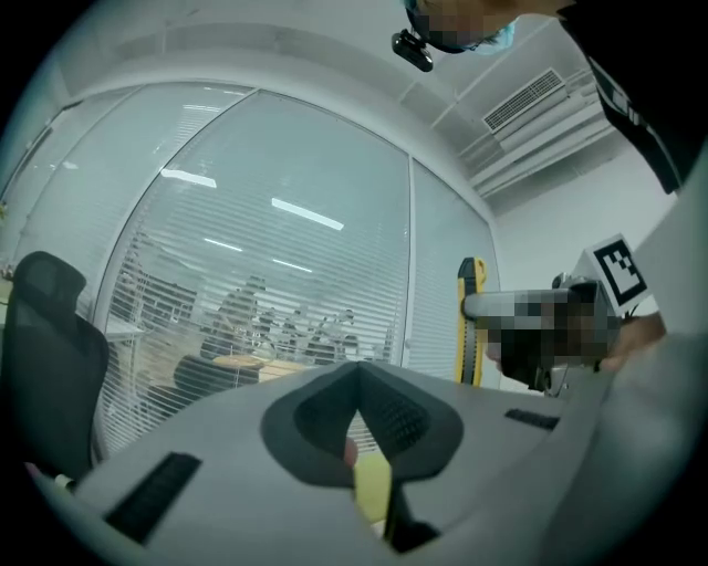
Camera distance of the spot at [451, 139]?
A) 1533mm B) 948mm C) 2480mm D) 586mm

A) 1533mm

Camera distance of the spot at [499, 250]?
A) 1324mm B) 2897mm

A) 1324mm

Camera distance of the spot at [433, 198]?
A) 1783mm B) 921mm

B) 921mm

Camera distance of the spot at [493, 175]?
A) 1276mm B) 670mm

A) 1276mm

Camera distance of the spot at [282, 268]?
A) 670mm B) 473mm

B) 473mm

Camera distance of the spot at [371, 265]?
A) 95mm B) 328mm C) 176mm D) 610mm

D) 610mm

